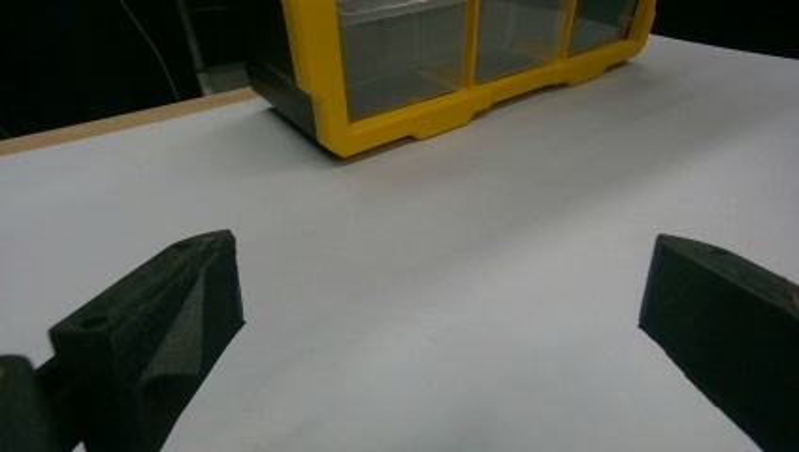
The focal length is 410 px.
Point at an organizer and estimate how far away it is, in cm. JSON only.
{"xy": [377, 70], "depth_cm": 28.0}
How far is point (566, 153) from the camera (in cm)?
30.3
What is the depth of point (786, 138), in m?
0.31
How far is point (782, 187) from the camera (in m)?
0.26
